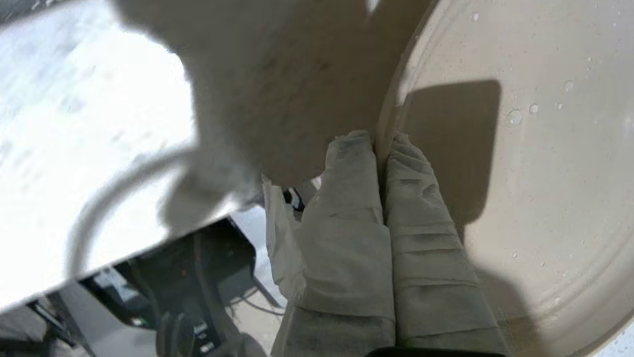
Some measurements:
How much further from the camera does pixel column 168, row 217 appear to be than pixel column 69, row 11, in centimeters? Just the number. 3.3
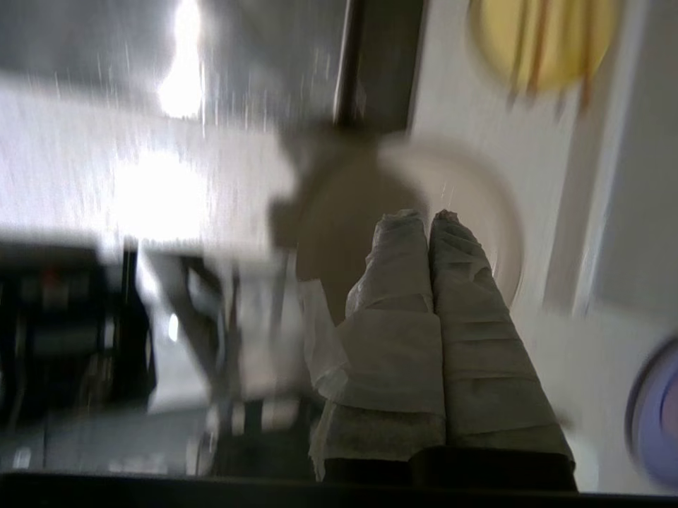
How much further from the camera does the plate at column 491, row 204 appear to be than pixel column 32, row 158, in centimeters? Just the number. 7.3
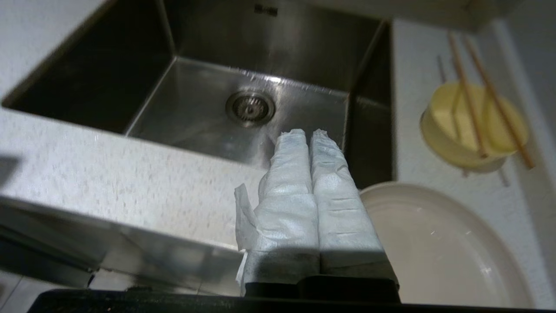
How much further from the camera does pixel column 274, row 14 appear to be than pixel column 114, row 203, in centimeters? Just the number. 29.4
